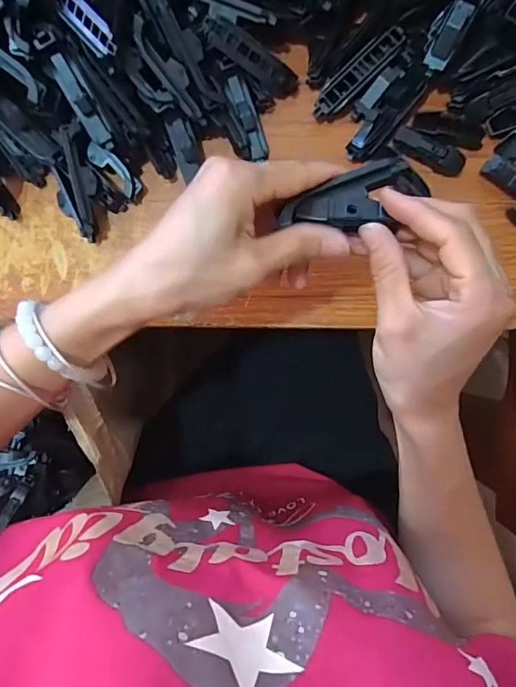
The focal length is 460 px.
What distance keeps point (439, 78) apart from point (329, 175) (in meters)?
0.164

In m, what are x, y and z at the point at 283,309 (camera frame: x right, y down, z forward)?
(0.020, -0.026, 0.352)

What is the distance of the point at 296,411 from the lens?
444 mm

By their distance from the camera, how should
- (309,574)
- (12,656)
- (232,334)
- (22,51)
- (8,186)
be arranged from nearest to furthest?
1. (12,656)
2. (309,574)
3. (22,51)
4. (8,186)
5. (232,334)

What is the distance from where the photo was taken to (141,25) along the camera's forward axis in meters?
0.303

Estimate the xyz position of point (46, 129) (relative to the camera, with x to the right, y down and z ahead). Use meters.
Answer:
(-0.154, -0.156, 0.339)

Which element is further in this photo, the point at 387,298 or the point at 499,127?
the point at 499,127

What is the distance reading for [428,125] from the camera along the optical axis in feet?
1.107

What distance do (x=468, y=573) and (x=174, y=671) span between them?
0.215 m

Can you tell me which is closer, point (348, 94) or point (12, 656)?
point (12, 656)

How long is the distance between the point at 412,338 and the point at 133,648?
0.578 feet

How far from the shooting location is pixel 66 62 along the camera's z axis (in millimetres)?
312

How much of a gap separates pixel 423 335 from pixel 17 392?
0.683 ft

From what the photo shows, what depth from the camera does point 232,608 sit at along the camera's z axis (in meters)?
0.183

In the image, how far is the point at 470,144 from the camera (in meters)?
0.344

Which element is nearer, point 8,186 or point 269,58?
point 269,58

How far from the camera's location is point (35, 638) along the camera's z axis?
0.531 feet

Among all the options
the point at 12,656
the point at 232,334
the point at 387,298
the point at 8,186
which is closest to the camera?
the point at 12,656

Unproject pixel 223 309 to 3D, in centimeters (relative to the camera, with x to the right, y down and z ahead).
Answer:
(-2.6, -2.6, 35.5)

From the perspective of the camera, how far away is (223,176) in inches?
8.39

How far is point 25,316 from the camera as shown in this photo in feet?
0.766

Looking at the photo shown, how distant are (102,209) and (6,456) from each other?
0.324m

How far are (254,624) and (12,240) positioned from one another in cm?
32.6
